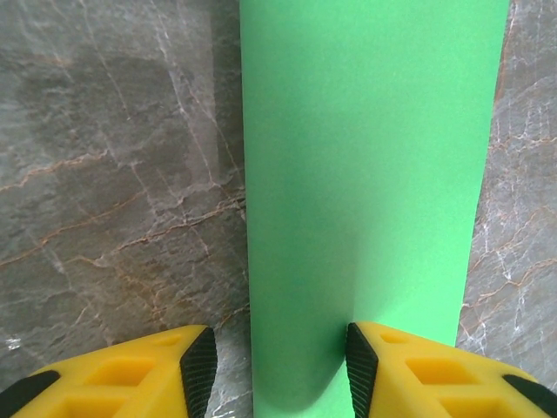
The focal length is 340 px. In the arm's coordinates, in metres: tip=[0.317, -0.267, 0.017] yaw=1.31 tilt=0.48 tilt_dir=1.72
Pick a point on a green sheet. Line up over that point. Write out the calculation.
Green sheet: at (368, 93)
Where the gripper would land: (278, 336)
Error right in the image ≈ 0.027 m
Error up in the image ≈ 0.063 m
Image right, in the arm's axes = (cos(yaw), sin(yaw)) = (cos(1.31), sin(1.31)) = (0.258, 0.966)
Image up, in the arm's axes = (-sin(yaw), cos(yaw)) = (-0.966, 0.258)
Move = error right · image right + error up · image up = 0.027 · (0.258, 0.966) + 0.063 · (-0.966, 0.258) = (-0.054, 0.042) m
New position = tip + move = (0.317, -0.267) + (-0.054, 0.042) = (0.263, -0.225) m
Length of the move = √((-0.054)² + 0.042²) = 0.068 m
Lined up already (within 0.02 m)? 0.068 ≥ 0.02, so no
